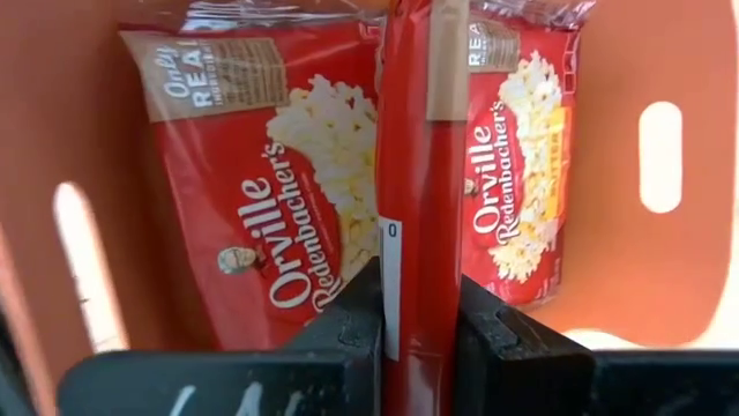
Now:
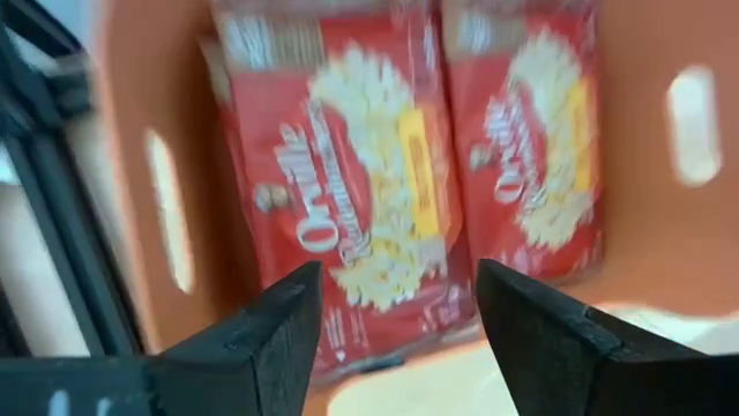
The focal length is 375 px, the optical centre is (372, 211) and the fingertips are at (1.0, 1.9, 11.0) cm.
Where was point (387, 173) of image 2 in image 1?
[357, 210]
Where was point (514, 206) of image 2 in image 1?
[491, 236]
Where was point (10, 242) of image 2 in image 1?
out of view
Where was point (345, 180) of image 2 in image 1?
[315, 224]
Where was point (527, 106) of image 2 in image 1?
[510, 134]
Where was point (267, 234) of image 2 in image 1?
[232, 296]
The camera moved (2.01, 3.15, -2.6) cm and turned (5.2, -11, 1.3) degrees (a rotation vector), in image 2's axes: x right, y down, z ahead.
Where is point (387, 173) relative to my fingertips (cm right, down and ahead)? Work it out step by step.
Same point in image 1: (357, 210)
Lens distortion: small
Corrected for the turn = (357, 210) rotated by (-5.2, 11, -1.3) degrees = (430, 244)
Parallax in y = 244 - 173 = 71 px
Pixels from centre = 244 - 211 = 33 px
Depth = (focal length * move down - pixels from centre * move ahead) / parallax = (375 * 3.15 - 33 * (-2.6)) / 71 = (1181.25 - (-85.8)) / 71 = 1267.05 / 71 = 17.8 cm
Right of the camera = (x - centre x) * depth / focal length = (387 - 372) * 17.8 / 375 = 0.7 cm
Down from the camera = (y - centre y) * depth / focal length = (173 - 211) * 17.8 / 375 = -1.8 cm
Offset = (right, down, depth) - fingertips = (0.7, -1.8, 17.8) - (1.0, 1.9, 11.0) = (-0.3, -3.7, 6.8) cm
Is that point where the fingertips would close? no
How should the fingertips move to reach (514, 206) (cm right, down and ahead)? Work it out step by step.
Same point in image 1: (491, 236)
Lens distortion: small
Corrected for the turn = (491, 236) rotated by (-5.2, 11, -1.3) degrees = (579, 270)
Parallax in x = 579 - 514 = 65 px
Pixels from centre = 579 - 372 = 207 px
Depth = (focal length * move right - pixels from centre * move ahead) / parallax = (375 * 2.01 - 207 * (-2.6)) / 65 = (753.75 - (-538.2)) / 65 = 1291.95 / 65 = 19.9 cm
Right of the camera = (x - centre x) * depth / focal length = (514 - 372) * 19.9 / 375 = 7.5 cm
Down from the camera = (y - centre y) * depth / focal length = (206 - 211) * 19.9 / 375 = -0.3 cm
Offset = (right, down, depth) - fingertips = (7.5, -0.3, 19.9) - (1.0, 1.9, 11.0) = (6.5, -2.2, 8.9) cm
Is that point where the fingertips would close? no
